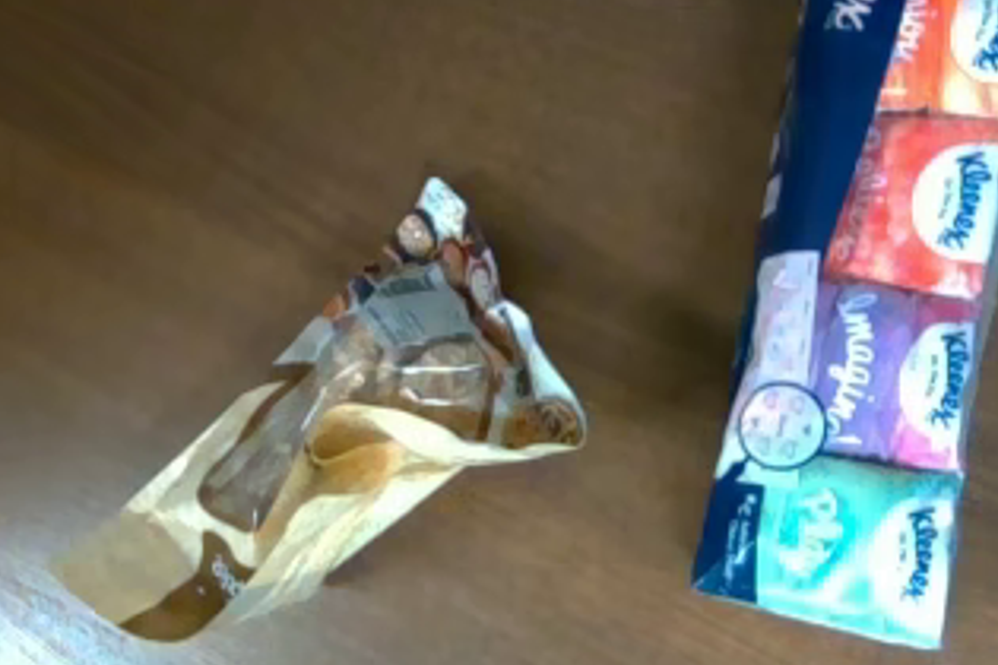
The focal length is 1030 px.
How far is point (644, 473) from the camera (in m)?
0.39
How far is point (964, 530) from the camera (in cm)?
35.0
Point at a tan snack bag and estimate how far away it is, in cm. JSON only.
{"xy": [413, 391], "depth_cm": 36.8}
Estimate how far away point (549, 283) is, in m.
0.41
